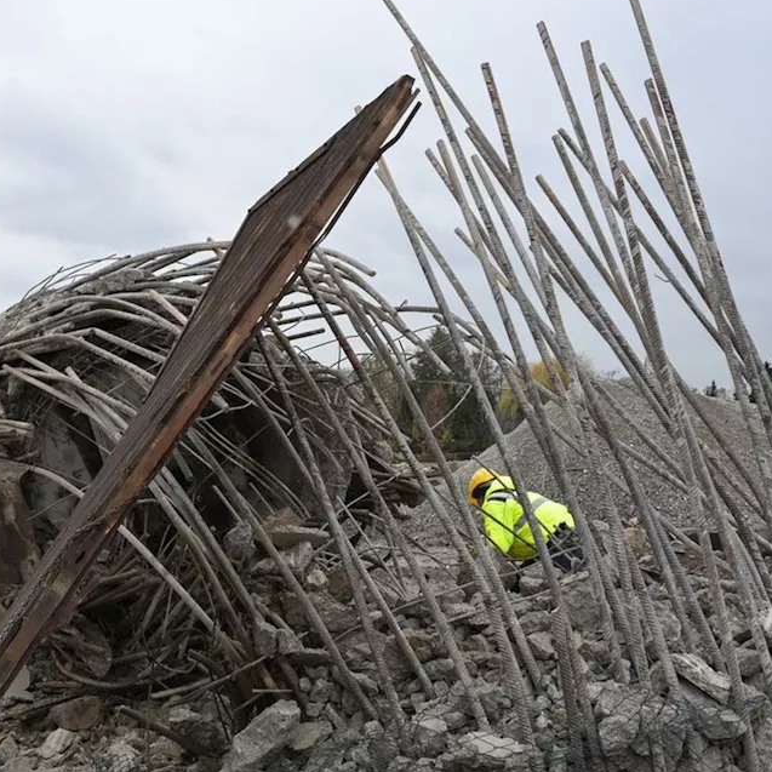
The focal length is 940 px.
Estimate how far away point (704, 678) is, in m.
3.211
